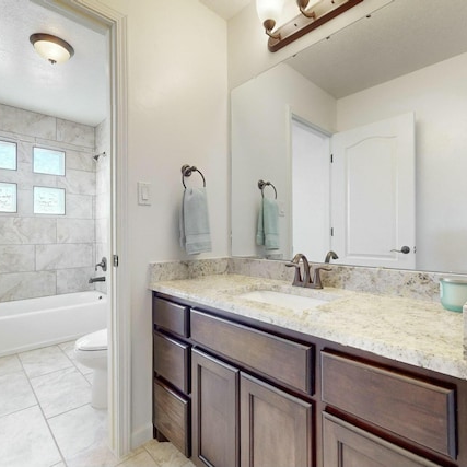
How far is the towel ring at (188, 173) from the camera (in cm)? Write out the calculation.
Edges: (181, 179), (205, 179)
Physical span: about 14.3 cm
Apparent span = 205 - 181 = 24 px
Focal length: about 300 px
Depth = focal length * physical span / apparent span = 300 * 14.3 / 24 = 178.8 cm
